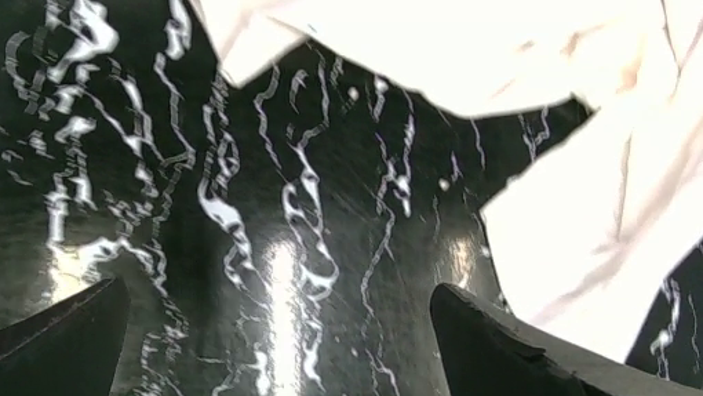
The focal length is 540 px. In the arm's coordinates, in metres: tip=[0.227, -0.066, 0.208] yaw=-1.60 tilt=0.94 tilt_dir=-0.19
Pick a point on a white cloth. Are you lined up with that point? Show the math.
White cloth: pixel (496, 0)
Spot straight below the gripper: (215, 272)
Gap right in the image ~ 0.189 m
Gap up in the image ~ 0.190 m
Image right, in the arm's axes = (cos(yaw), sin(yaw)) = (cos(-1.60), sin(-1.60)) = (-0.029, -1.000)
Image up, in the arm's axes = (-sin(yaw), cos(yaw)) = (1.000, -0.029)
Move = gap right * image right + gap up * image up = 0.189 * (-0.029, -1.000) + 0.190 * (1.000, -0.029) = (0.185, -0.195) m
New position = tip + move = (0.227, -0.066) + (0.185, -0.195) = (0.412, -0.261) m
Distance to move = sqrt(0.185**2 + (-0.195)**2) = 0.269 m
Lined up (within 0.02 m)? 0.269 >= 0.02, so no
